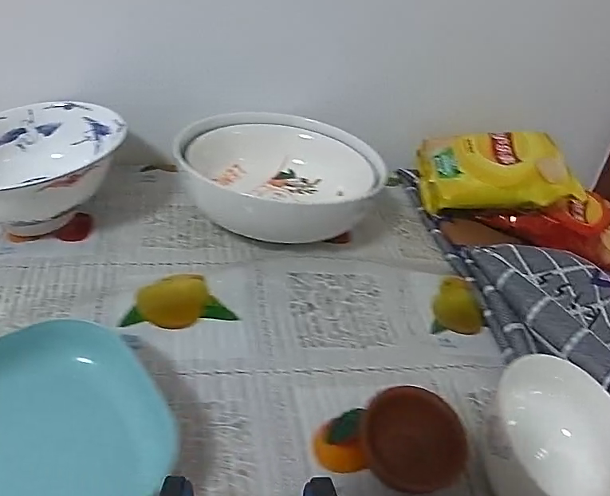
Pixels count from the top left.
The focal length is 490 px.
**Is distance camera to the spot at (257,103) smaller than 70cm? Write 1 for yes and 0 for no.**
1

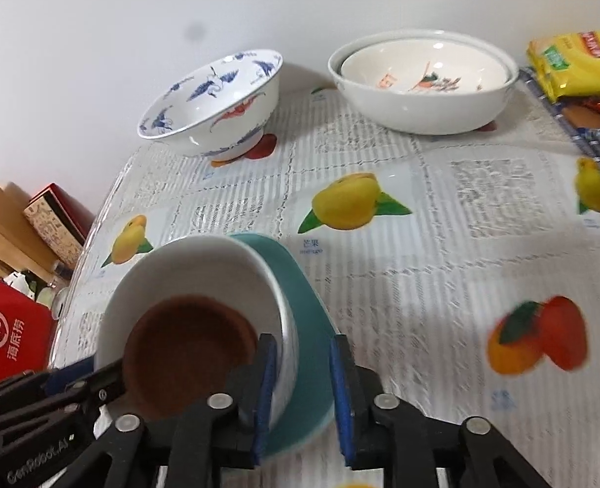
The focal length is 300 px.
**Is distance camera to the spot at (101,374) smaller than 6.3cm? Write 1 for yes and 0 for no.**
0

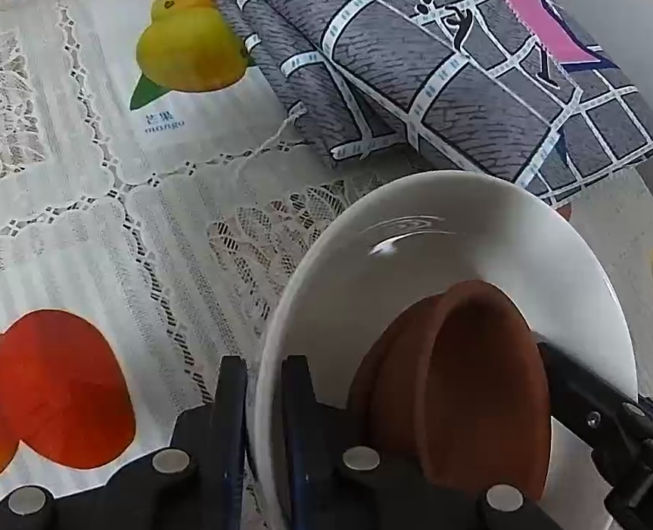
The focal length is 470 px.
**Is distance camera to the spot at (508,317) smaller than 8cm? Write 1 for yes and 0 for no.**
0

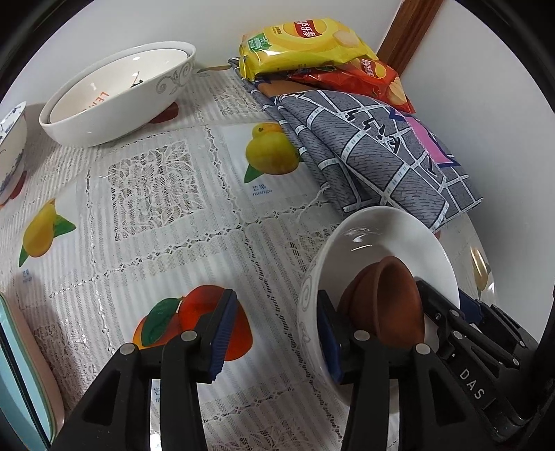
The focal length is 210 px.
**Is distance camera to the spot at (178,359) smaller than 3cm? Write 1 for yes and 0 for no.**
0

